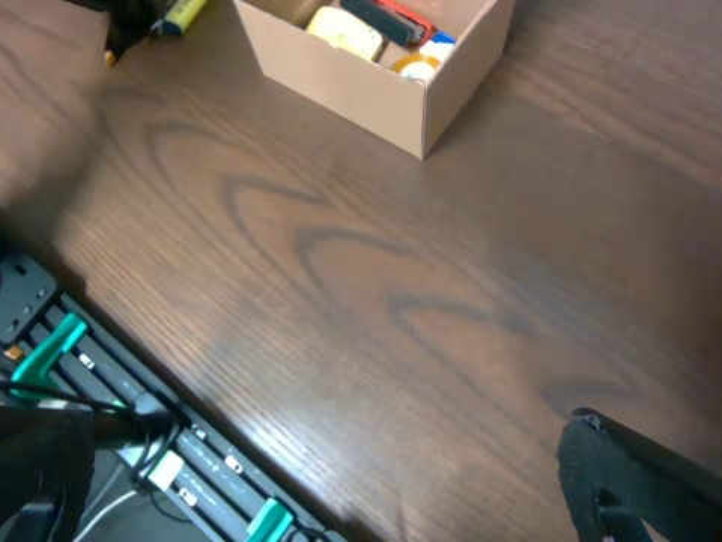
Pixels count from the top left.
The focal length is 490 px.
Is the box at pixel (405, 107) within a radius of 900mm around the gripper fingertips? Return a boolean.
true

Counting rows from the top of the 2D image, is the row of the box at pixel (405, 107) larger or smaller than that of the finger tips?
smaller

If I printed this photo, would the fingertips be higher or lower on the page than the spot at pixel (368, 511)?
higher

